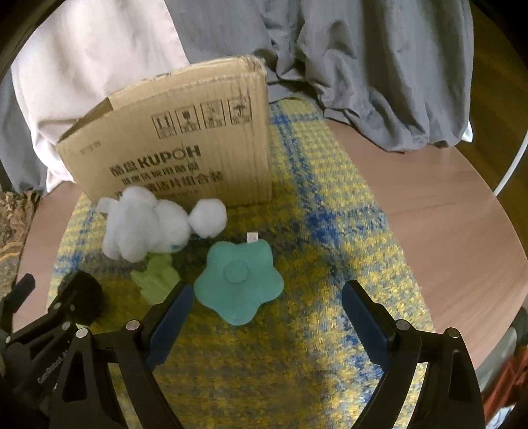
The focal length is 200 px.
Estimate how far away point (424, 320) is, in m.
0.148
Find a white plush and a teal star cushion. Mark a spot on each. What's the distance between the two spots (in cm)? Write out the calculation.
White plush: pixel (144, 224), depth ≈ 14.6 cm
Teal star cushion: pixel (239, 279), depth ≈ 16.8 cm
Difference in the image plane ≈ 9.1 cm
Depth difference = 16.8 - 14.6 = 2.2 cm
Total distance = √(difference in the image plane² + depth difference²) = √(9.1² + 2.2²) = 9.4 cm
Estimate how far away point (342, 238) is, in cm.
21.1
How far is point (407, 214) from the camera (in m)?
0.235
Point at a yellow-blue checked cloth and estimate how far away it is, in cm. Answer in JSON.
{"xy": [297, 367], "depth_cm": 14.2}
